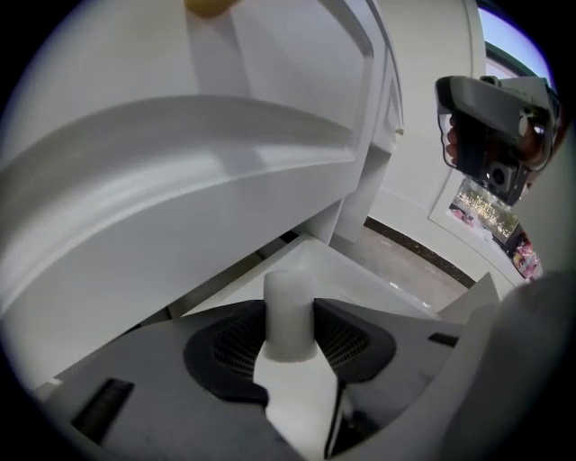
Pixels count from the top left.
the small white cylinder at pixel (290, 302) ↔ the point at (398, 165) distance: 1067mm.
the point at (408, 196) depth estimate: 751mm.
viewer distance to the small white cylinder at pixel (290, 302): 87mm.
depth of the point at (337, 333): 64mm.
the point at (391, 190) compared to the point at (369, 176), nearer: The point at (369, 176).
